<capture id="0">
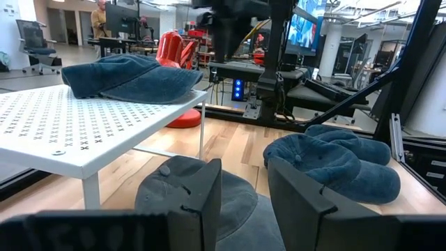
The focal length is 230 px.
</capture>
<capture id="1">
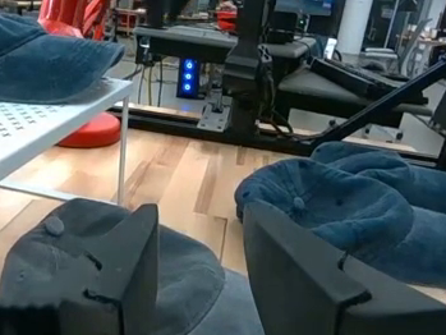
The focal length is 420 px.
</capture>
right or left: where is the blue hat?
right
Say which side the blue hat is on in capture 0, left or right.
right
